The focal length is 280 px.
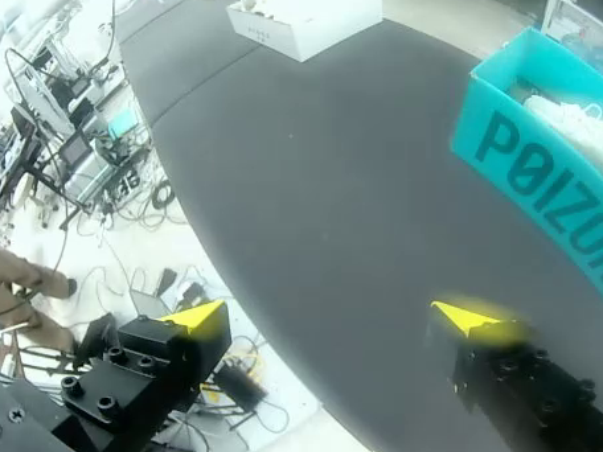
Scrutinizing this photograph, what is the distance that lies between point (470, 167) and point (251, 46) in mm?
651

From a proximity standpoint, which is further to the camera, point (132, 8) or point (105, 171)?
point (132, 8)

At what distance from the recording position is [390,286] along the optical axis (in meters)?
0.348

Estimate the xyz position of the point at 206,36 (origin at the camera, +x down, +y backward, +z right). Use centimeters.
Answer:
(-66.1, -78.9, -36.0)

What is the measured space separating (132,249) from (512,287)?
1743 mm

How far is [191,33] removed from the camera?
2.791 feet

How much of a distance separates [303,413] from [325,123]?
0.945 meters

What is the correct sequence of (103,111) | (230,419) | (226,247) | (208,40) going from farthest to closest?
(103,111) → (230,419) → (208,40) → (226,247)

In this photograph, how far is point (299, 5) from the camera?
2.206ft

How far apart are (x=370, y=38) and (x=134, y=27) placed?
176.0cm

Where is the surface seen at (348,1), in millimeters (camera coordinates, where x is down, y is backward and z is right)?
(-535, -504, 97)

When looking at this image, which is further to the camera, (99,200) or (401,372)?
(99,200)

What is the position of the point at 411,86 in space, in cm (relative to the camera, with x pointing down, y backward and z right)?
(-27.6, -47.3, 21.4)

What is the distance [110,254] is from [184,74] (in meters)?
1.349

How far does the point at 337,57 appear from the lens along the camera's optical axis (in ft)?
1.826

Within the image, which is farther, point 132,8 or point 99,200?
point 132,8

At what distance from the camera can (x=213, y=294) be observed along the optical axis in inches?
43.62

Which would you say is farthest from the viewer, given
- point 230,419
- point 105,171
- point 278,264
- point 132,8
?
point 132,8

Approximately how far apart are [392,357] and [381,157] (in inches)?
11.78

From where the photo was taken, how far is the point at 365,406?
0.969 ft

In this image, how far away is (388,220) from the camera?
382mm

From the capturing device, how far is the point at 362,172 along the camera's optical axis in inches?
16.59

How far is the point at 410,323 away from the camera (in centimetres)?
32.3
